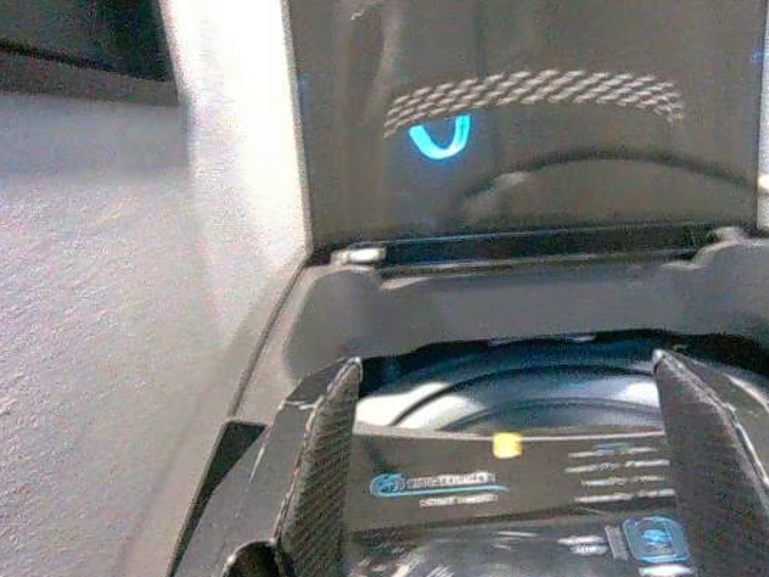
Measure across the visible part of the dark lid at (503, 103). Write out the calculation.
Real size: about 40.4 cm
Endpoints: (300, 103), (759, 103)
Size in the image = 759 - 300 = 459 px
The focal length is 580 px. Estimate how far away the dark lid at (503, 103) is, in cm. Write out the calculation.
Distance = focal length * real size / size in the image = 580 * 40.4 / 459 = 51.1 cm
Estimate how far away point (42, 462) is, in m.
0.381
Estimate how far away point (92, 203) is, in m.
0.467
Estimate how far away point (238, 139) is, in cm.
67.9
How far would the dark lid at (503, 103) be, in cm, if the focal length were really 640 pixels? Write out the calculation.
Distance = focal length * real size / size in the image = 640 * 40.4 / 459 = 56.3 cm
